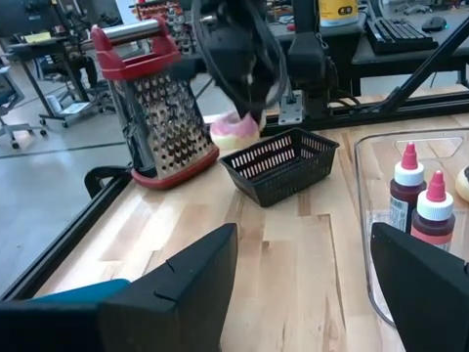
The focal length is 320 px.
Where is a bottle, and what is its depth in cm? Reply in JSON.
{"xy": [432, 216], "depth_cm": 25.9}
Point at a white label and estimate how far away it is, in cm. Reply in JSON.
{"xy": [399, 205], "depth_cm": 31.9}
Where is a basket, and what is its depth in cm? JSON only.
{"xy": [299, 150], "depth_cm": 55.2}
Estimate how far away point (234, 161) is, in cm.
50.7
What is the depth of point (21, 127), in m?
3.578
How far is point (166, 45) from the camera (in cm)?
50.5
